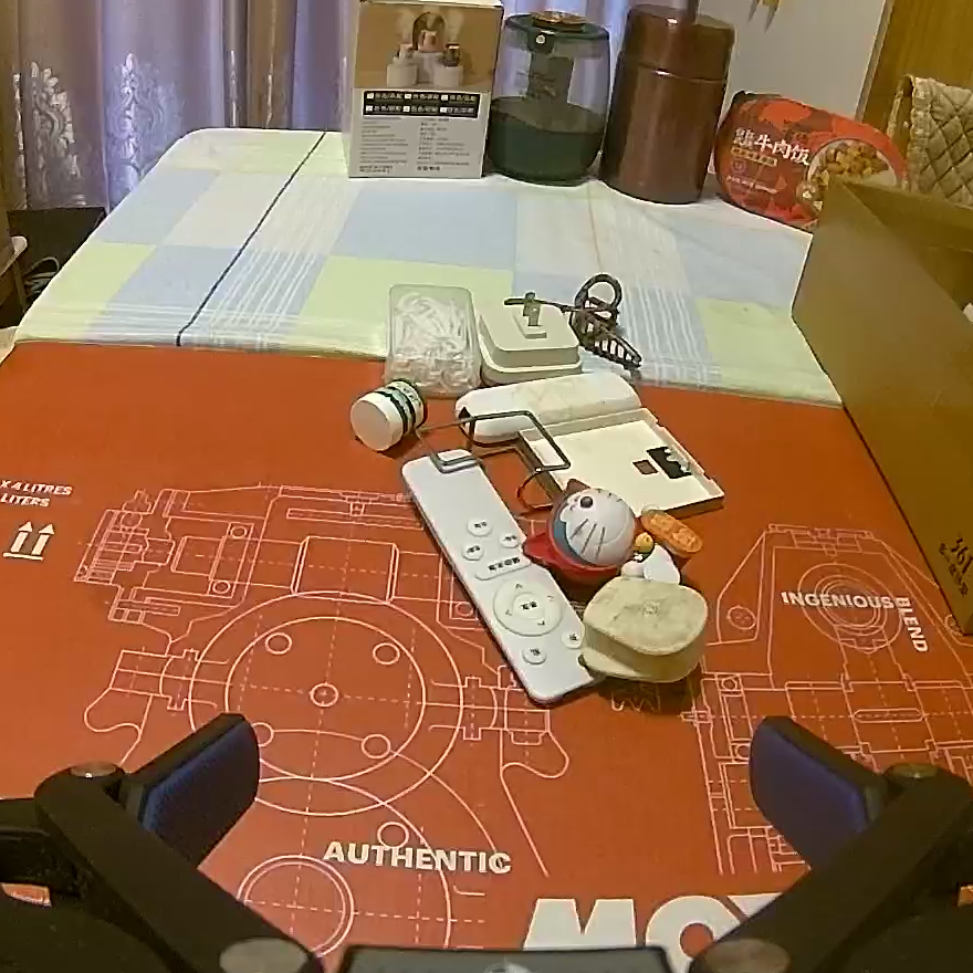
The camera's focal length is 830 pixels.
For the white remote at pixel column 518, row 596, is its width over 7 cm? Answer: No
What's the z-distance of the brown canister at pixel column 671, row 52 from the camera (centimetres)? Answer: Around 67.6 cm
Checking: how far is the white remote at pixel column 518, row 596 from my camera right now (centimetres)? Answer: Around 36.8 cm
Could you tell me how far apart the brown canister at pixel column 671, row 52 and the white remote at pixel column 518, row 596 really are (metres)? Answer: Around 0.585 m
